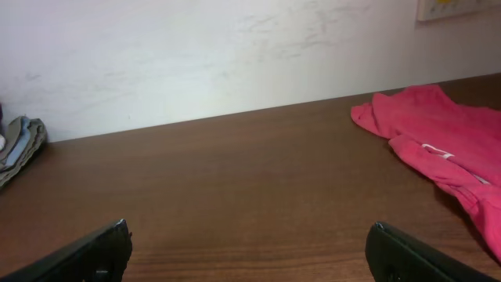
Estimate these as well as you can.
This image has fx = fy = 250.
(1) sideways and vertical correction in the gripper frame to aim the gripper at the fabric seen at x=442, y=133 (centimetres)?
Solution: 30.3 centimeters to the right / 8.3 centimeters down.
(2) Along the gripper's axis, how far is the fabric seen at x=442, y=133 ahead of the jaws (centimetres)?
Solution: 29.4 centimeters.
